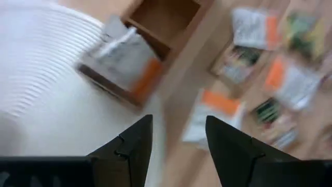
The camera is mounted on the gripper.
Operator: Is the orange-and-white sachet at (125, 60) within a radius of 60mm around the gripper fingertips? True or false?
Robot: false
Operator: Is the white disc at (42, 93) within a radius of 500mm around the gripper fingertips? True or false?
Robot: true
